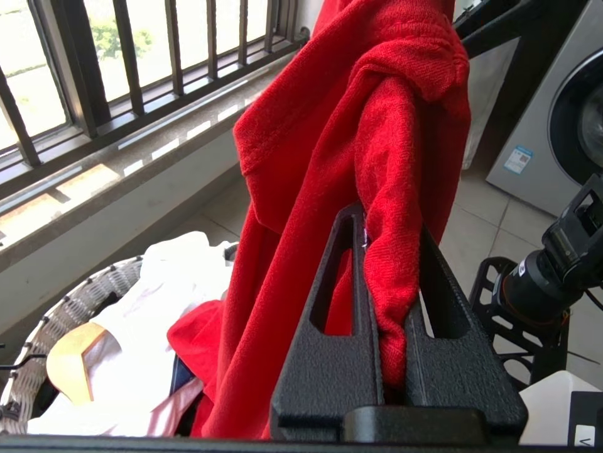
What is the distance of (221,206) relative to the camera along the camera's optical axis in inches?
50.29

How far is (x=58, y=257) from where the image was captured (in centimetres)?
88.9

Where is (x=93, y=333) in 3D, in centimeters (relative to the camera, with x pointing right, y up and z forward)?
(-30.1, -15.5, 62.0)

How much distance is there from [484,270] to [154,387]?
508 mm

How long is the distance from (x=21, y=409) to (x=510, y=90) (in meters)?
1.526

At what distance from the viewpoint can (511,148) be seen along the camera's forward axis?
1.391m

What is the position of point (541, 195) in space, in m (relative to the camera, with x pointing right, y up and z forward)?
(0.887, 0.114, 1.430)

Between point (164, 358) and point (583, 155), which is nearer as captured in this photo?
point (164, 358)

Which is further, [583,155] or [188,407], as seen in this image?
[583,155]

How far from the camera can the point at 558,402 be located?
9.82 inches

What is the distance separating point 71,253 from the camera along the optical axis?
91.3 cm

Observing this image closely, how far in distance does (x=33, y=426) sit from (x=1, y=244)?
0.364m

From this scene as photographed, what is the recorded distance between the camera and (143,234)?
1098 millimetres

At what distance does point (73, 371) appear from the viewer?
22.98 inches

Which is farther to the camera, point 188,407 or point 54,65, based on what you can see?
point 54,65

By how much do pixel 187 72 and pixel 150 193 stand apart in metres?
0.360

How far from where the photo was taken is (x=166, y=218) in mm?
1146
